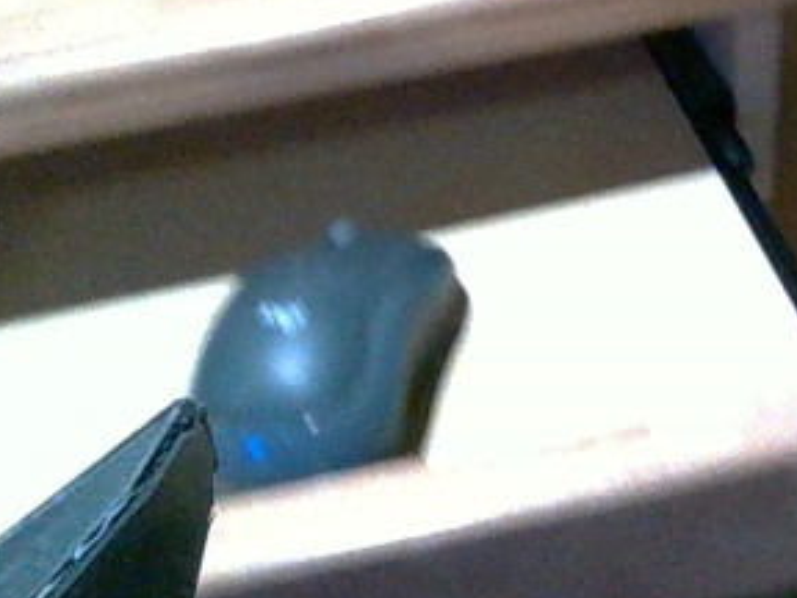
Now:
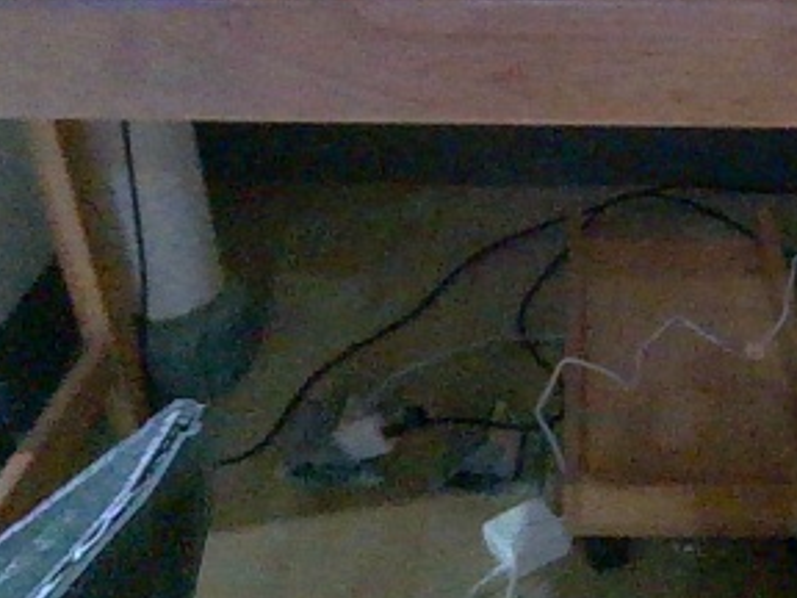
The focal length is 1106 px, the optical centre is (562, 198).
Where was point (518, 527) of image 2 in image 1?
hidden
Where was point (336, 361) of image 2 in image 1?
hidden
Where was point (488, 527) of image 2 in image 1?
hidden
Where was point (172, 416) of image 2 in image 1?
on the gripper
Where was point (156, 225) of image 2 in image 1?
hidden
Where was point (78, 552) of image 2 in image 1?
on the gripper
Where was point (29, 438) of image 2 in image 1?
out of view
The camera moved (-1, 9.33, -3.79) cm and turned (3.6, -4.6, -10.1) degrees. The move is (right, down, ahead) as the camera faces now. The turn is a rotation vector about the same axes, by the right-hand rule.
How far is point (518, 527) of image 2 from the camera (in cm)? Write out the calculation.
Same point in image 1: hidden, so can't triangulate
Depth by eye ≈ 105.6 cm
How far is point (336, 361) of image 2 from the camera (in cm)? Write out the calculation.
Same point in image 1: hidden, so can't triangulate
Depth by eye ≈ 129.1 cm
